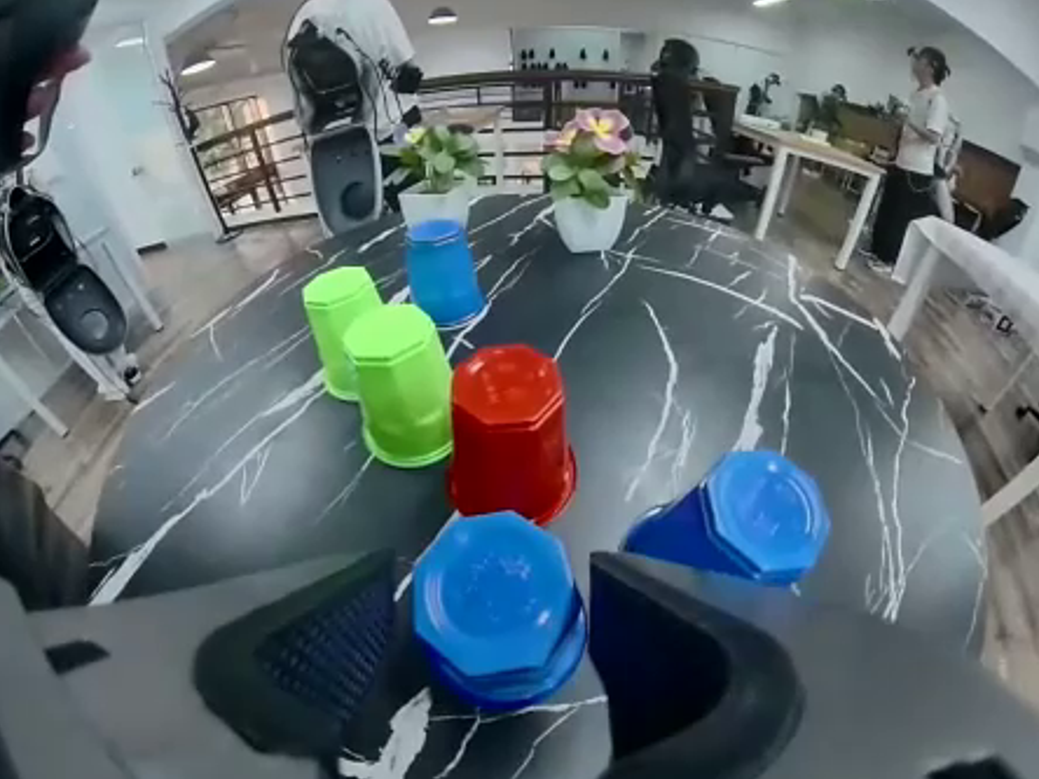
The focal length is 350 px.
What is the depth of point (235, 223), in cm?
302.2
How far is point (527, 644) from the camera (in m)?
0.09
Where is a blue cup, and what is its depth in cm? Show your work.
Position in the image: (441, 270)
Edges: (426, 223), (456, 327)
Apparent span = sqrt((456 - 426)^2 + (327 - 223)^2) = 108 px
Actual span: about 9.0 cm
Distance = focal length * actual span / apparent span = 350 * 9.0 / 108 = 29.2 cm
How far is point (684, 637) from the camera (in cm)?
6.4
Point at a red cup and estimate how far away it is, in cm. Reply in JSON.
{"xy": [513, 459], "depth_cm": 14.2}
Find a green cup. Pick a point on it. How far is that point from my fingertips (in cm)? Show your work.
Where the fingertips would meet: pixel (471, 546), depth: about 10.7 cm
Green cup: pixel (394, 347), depth: about 16.8 cm
Forward = object depth - fingertip depth = 16.8 - 10.7 = 6.1 cm
Right of the fingertips: about -4.1 cm
Down from the fingertips: about -6.9 cm
Distance = sqrt(forward^2 + right^2 + down^2) = sqrt(6.1^2 + (-4.1)^2 + (-6.9)^2) = 10.1 cm
